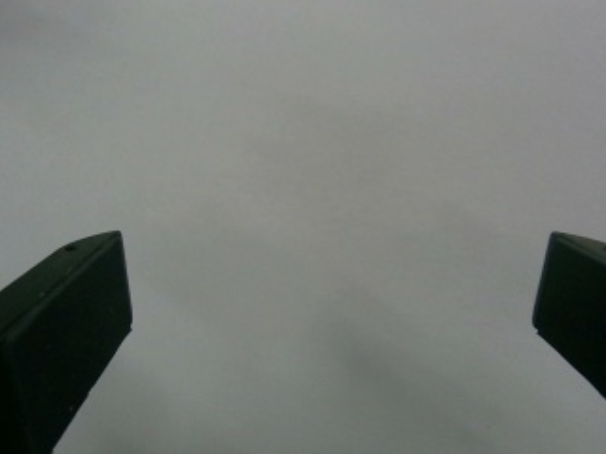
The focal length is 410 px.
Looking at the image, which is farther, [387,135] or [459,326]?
[387,135]

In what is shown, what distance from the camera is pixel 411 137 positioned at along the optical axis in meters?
0.193

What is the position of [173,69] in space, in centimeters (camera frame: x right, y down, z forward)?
(-7.0, -8.6, 22.0)

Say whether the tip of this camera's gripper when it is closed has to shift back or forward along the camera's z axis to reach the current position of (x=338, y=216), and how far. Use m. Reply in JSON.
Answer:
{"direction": "forward", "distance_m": 0.064}

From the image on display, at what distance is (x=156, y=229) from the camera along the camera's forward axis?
0.583 ft

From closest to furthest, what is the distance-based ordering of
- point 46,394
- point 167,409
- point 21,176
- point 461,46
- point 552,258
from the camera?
point 46,394 < point 552,258 < point 167,409 < point 21,176 < point 461,46

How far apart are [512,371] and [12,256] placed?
207mm

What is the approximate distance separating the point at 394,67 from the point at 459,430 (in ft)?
0.552

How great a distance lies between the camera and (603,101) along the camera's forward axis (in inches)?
7.77

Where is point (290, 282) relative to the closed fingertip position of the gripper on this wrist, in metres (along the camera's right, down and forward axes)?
(-0.010, 0.016, 0.052)

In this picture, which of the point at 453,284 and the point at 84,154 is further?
the point at 84,154

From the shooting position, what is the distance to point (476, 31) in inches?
8.73

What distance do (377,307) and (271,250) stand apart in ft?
0.158

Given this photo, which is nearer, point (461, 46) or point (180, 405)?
point (180, 405)

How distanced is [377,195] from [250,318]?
75mm

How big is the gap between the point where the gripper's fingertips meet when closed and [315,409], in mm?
66

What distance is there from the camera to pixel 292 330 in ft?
0.514

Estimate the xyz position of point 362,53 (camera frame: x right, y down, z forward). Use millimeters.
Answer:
(32, -92, 218)

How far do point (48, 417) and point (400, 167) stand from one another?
160 mm

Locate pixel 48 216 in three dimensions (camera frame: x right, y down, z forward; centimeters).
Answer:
(-11.6, -0.5, 18.3)

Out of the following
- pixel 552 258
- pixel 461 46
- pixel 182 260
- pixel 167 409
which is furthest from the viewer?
pixel 461 46

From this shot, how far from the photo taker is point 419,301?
0.159 m

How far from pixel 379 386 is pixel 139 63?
20.3cm

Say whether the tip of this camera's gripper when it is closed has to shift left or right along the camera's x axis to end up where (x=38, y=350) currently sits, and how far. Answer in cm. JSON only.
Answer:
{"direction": "left", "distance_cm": 4.5}

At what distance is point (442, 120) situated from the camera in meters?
0.197

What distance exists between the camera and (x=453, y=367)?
0.487ft

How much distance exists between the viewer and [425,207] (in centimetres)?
17.7
